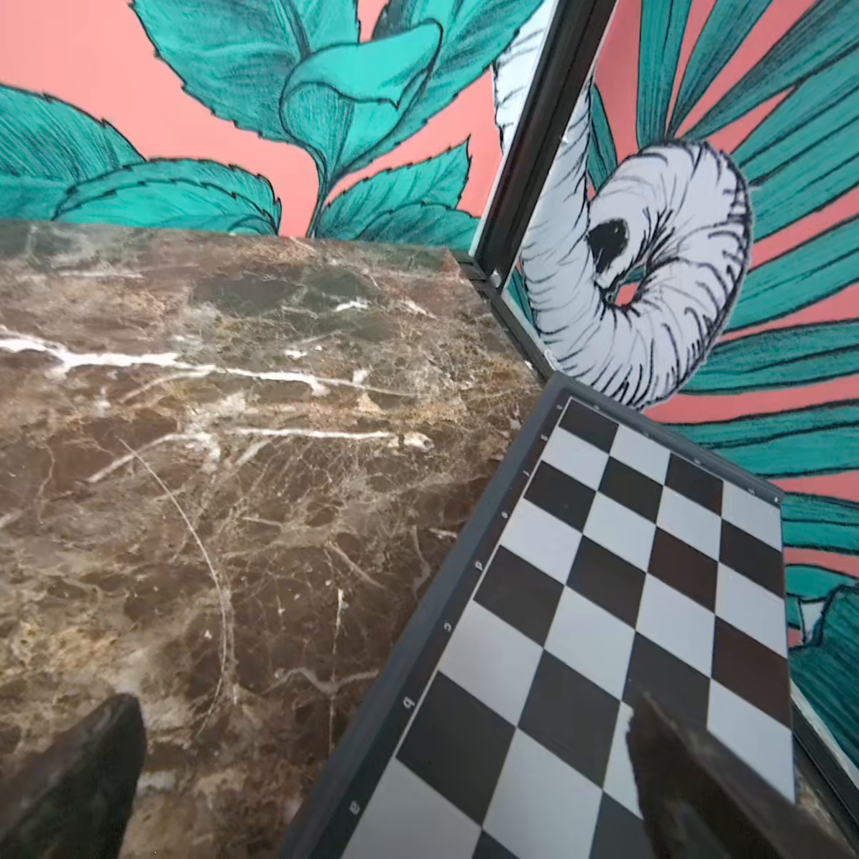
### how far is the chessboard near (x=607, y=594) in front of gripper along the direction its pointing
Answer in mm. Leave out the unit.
78

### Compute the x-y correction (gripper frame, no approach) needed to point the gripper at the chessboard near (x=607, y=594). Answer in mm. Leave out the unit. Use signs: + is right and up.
(84, -43)

